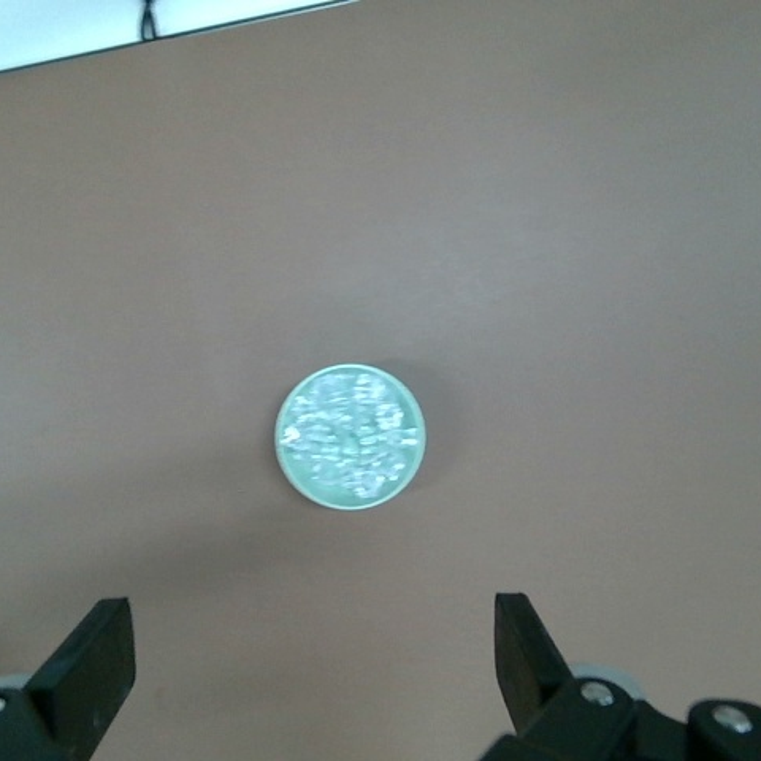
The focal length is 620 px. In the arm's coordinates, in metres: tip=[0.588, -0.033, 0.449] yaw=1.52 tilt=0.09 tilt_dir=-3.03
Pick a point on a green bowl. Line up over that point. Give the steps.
Green bowl: pixel (349, 428)
Going straight down, the gripper lands at: (347, 433)
Gap right in the picture ≈ 0.003 m
Gap up in the picture ≈ 0.004 m
Picture right, in the arm's axes = (cos(yaw), sin(yaw)) = (cos(1.52), sin(1.52)) = (0.051, 0.999)
Picture up, in the arm's axes = (-sin(yaw), cos(yaw)) = (-0.999, 0.051)
Move = gap right × picture right + gap up × picture up = 0.003 × (0.051, 0.999) + 0.004 × (-0.999, 0.051) = (-0.004, 0.003) m
New position = tip + move = (0.588, -0.033) + (-0.004, 0.003) = (0.584, -0.030) m
Length of the move = √((-0.004)² + 0.003²) = 0.005 m
Lined up to begin with (within 0.02 m)? 0.005 < 0.02, so yes
